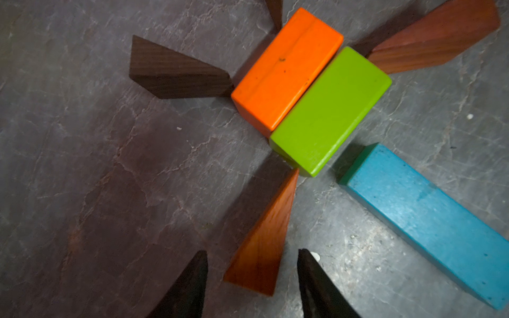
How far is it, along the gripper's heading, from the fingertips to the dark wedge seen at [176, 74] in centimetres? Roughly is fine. 5 cm
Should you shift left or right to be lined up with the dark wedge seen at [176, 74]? left
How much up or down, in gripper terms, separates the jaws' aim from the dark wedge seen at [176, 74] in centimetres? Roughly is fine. up by 8 cm
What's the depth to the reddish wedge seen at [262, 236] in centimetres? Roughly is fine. 9 cm
